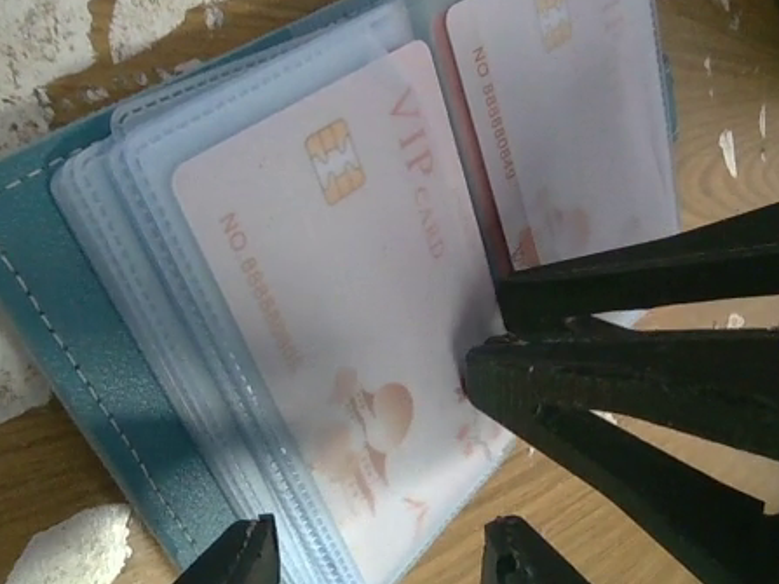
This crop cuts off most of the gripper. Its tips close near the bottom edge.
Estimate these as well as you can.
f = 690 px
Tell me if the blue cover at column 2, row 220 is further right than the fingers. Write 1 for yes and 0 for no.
0

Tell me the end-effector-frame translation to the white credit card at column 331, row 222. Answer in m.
left: 0.007, up: 0.039, forward: 0.032

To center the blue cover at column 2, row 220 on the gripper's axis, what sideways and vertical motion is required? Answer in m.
left: 0.045, up: 0.047

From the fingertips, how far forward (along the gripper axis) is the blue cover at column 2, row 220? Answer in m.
0.007

